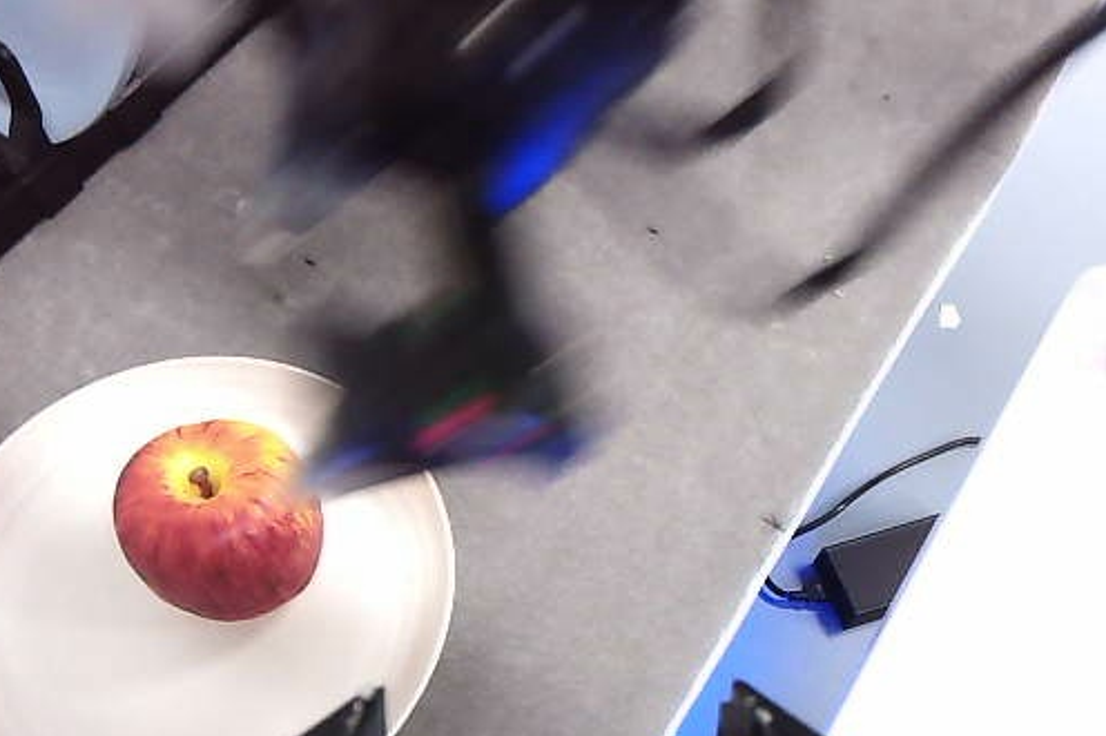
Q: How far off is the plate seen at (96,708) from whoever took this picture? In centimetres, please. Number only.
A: 38.9
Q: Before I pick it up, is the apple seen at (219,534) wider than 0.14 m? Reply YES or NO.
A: NO
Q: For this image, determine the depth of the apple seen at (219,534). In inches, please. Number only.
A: 13.2
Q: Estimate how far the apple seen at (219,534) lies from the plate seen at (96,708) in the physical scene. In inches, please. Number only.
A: 4.3
